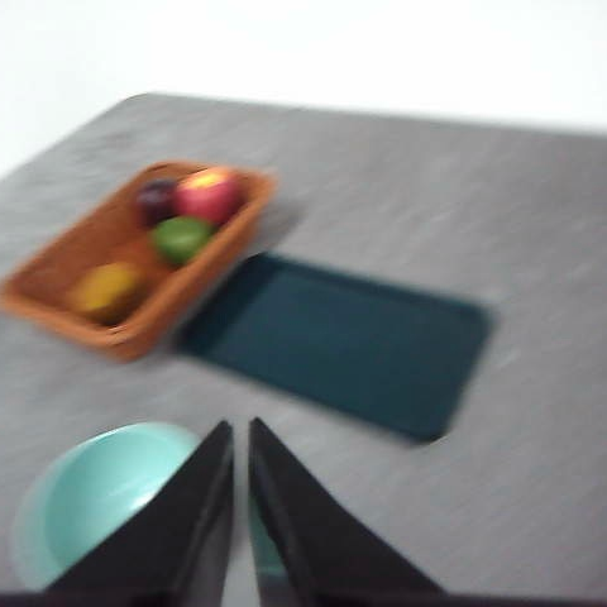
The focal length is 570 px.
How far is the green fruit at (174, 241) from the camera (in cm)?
61.5
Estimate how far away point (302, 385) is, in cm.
50.0
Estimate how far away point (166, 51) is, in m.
1.008
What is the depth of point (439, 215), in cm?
65.5
